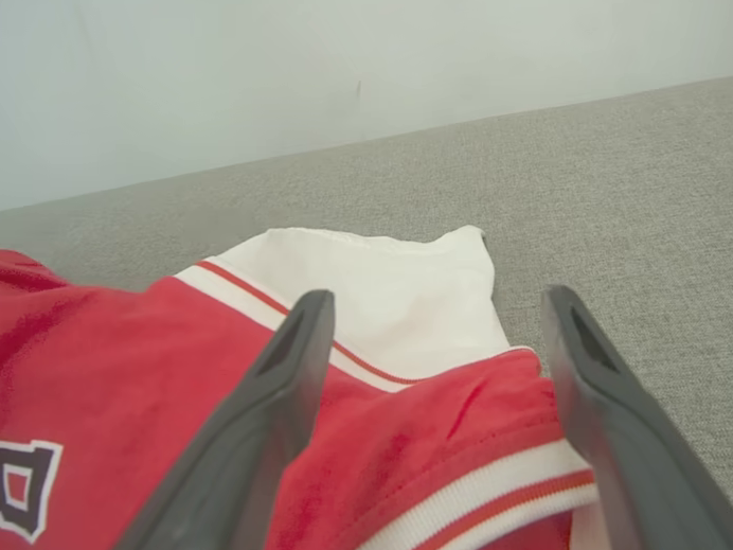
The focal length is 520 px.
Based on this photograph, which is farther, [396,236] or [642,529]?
[396,236]

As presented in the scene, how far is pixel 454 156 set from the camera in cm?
36.4

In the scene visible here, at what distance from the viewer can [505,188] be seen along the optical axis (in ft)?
1.006

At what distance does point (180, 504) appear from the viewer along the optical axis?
0.067 m

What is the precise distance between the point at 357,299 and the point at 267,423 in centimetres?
16.5

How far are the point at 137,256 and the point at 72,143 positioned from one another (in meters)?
0.422

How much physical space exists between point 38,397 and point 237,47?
495 millimetres

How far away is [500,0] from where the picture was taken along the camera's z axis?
1.695 feet

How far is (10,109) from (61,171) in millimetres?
84

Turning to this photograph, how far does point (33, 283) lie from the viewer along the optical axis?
0.709 feet

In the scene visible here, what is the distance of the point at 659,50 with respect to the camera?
510 millimetres

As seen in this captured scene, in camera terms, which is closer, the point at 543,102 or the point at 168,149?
the point at 543,102

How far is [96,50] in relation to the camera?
622 mm

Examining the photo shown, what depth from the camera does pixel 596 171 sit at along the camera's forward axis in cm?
29.5

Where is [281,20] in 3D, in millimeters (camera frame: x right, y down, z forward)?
(-86, -266, 568)

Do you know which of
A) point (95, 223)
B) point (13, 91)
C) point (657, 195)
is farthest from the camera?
point (13, 91)

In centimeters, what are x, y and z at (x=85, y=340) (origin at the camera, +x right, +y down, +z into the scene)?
(-9.7, 2.3, 19.8)
